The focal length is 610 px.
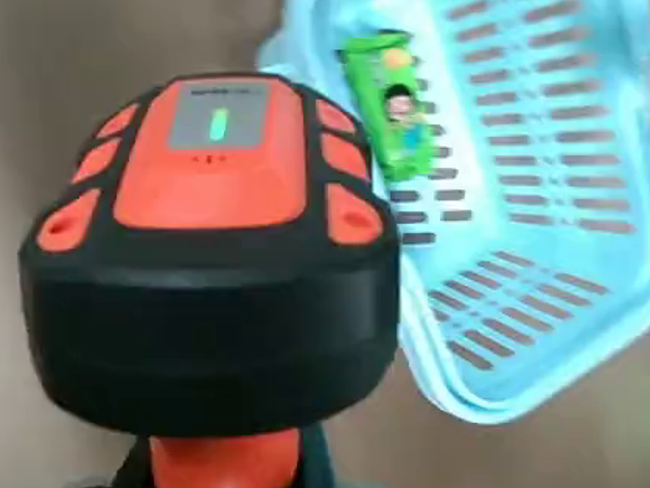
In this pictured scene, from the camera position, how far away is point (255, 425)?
0.09 meters

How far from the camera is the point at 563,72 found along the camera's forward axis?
1.524ft

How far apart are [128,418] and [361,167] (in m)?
0.07

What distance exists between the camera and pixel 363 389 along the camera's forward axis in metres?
0.10

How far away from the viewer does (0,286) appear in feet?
1.41

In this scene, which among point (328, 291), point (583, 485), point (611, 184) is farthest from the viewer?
point (583, 485)

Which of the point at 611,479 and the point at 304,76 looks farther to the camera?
the point at 611,479

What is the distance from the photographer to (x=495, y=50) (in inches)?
19.89

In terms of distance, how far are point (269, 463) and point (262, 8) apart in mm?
433

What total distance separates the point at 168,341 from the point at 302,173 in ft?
0.14

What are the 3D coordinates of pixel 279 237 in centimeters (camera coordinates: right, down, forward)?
(-0.7, -0.1, 9.5)

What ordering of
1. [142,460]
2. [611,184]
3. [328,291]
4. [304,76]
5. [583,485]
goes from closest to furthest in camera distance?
[328,291], [142,460], [304,76], [611,184], [583,485]

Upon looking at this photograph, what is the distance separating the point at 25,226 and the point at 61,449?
18.5 centimetres

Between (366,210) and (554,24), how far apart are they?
40.7cm

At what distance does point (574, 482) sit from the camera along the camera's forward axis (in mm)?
714

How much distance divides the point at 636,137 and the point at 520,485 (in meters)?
0.42

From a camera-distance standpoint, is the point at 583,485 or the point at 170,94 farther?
the point at 583,485

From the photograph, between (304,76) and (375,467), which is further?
(375,467)

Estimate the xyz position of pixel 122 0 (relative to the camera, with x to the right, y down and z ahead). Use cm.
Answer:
(-15.0, -18.0, 43.7)

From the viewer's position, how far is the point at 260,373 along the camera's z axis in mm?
90

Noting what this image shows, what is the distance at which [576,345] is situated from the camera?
1.463 ft

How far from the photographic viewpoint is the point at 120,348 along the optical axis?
87mm

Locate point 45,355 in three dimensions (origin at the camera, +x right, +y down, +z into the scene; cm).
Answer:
(-4.4, 1.7, 9.1)
